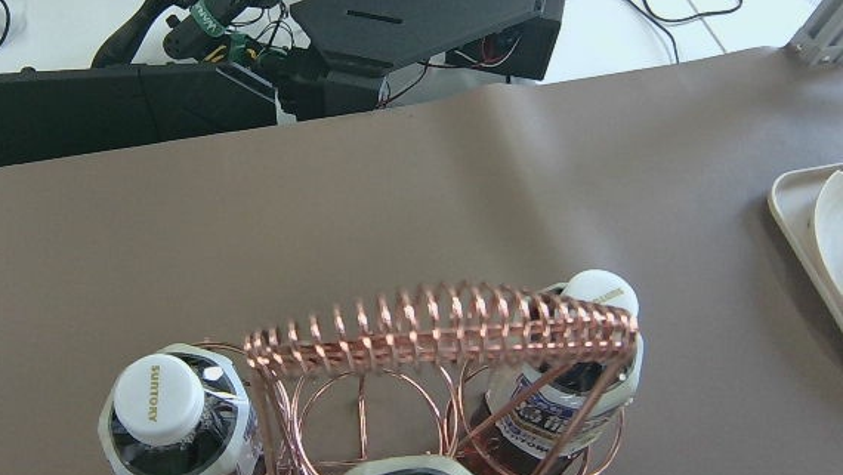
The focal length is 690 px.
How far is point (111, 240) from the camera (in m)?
0.517
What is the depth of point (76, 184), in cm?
54.2
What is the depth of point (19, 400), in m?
0.449
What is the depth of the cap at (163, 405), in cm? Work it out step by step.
Physical size ≈ 3.3 cm
Edge pixels: (130, 364), (187, 434)
Size in pixels = √((187 - 130)² + (434 - 364)²) = 90 px
Depth = focal length · physical size / size in pixels = 690 · 3.3 / 90 = 25.3 cm
